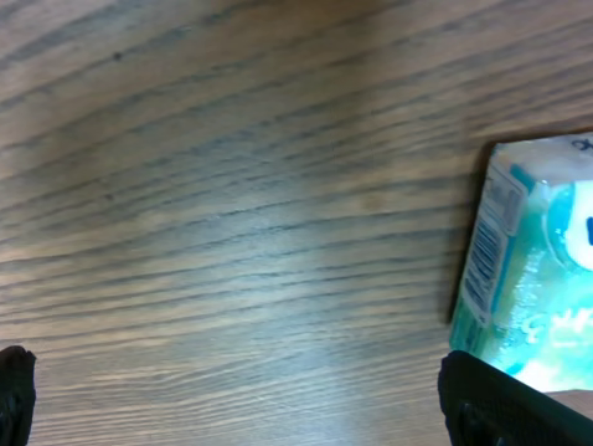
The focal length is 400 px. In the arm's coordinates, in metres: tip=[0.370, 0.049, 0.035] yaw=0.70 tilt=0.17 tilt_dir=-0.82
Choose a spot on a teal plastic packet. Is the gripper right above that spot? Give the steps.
Teal plastic packet: pixel (550, 322)
Spot straight below the gripper: (246, 259)
Gap right in the image ≈ 0.079 m
Gap up in the image ≈ 0.003 m
Image right, in the arm's axes = (cos(yaw), sin(yaw)) = (cos(0.70), sin(0.70)) = (0.765, 0.644)
Image up, in the arm's axes = (-sin(yaw), cos(yaw)) = (-0.644, 0.765)
Move = gap right × image right + gap up × image up = 0.079 × (0.765, 0.644) + 0.003 × (-0.644, 0.765) = (0.059, 0.053) m
Goal = tip + move = (0.370, 0.049) + (0.059, 0.053) = (0.429, 0.102) m
Length of the move = √(0.059² + 0.053²) = 0.079 m
Lined up (within 0.02 m)? 0.079 ≥ 0.02, so no
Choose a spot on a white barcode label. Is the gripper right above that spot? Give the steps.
White barcode label: pixel (496, 218)
Spot straight below the gripper: (246, 259)
Gap right in the image ≈ 0.065 m
Gap up in the image ≈ 0.025 m
Image right, in the arm's axes = (cos(yaw), sin(yaw)) = (cos(0.70), sin(0.70)) = (0.765, 0.644)
Image up, in the arm's axes = (-sin(yaw), cos(yaw)) = (-0.644, 0.765)
Move = gap right × image right + gap up × image up = 0.065 × (0.765, 0.644) + 0.025 × (-0.644, 0.765) = (0.034, 0.061) m
Goal = tip + move = (0.370, 0.049) + (0.034, 0.061) = (0.404, 0.110) m
Length of the move = √(0.034² + 0.061²) = 0.070 m
Lined up (within 0.02 m)? 0.070 ≥ 0.02, so no
